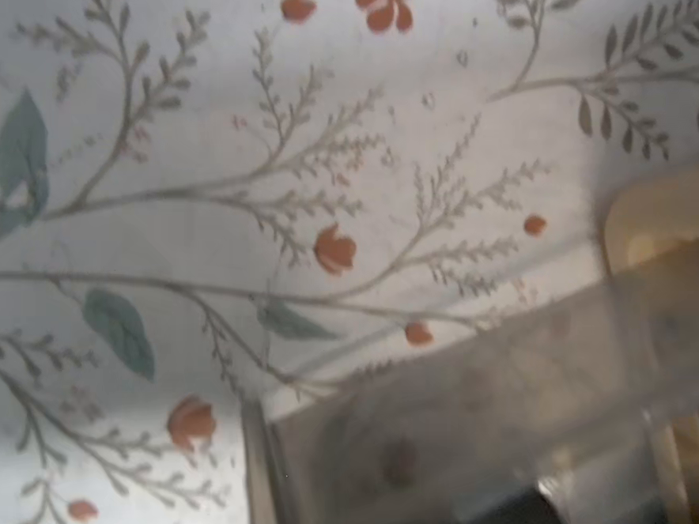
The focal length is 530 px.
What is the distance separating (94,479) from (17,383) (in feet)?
0.088

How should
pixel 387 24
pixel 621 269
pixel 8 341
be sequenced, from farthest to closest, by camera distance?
1. pixel 621 269
2. pixel 387 24
3. pixel 8 341

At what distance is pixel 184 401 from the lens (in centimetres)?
12.4

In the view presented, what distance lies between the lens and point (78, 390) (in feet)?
0.385

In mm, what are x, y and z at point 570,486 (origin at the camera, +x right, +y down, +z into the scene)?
(65, 62, 158)

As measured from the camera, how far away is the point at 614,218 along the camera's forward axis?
0.506ft

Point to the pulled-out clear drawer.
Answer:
(469, 386)

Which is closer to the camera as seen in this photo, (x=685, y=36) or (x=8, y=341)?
(x=8, y=341)

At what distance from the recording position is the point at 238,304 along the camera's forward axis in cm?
12.7

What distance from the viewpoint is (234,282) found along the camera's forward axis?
127mm

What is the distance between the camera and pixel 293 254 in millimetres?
131

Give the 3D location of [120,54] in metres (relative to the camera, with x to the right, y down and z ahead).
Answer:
(-0.051, -0.043, 0.117)

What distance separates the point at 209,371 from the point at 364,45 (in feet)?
0.276

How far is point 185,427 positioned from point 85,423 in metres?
0.022

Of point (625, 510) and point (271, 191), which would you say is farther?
point (625, 510)

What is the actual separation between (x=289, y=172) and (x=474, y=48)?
5.8cm

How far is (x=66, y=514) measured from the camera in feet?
0.385

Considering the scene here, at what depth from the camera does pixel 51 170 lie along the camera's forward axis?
11.4 centimetres
